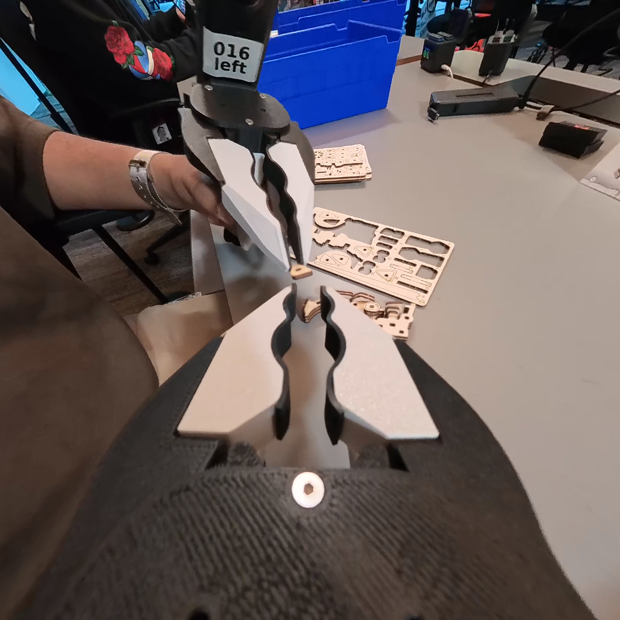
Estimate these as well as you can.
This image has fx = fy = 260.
Q: Can you tell me which is farther away, pixel (x=198, y=402) or pixel (x=133, y=57)?
A: pixel (x=133, y=57)
Q: how far pixel (x=133, y=57) from pixel (x=285, y=4)
Give it in inches.
A: 21.6 inches
Q: Camera distance of pixel (x=11, y=97)? Give it in inches.
A: 126.7 inches
